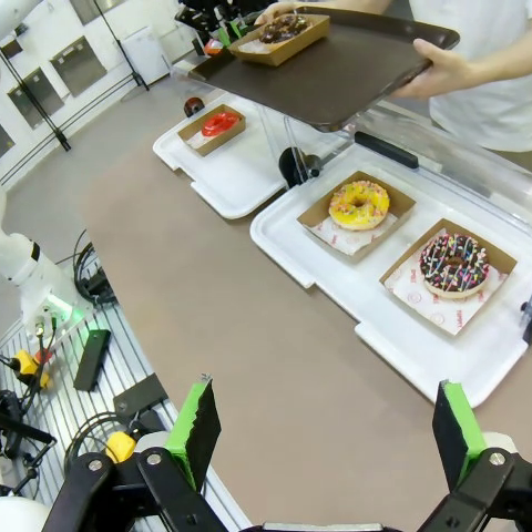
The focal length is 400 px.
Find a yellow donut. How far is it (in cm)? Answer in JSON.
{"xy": [360, 204], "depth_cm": 62.2}
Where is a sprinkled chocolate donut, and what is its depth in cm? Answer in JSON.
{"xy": [453, 261], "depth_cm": 49.9}
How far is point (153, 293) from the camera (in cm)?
67.5
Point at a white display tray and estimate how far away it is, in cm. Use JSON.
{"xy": [476, 359], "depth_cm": 44.7}
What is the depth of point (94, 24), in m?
3.044
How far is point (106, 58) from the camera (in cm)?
334.1
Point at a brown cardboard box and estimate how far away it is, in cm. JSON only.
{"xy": [402, 204], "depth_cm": 60.0}
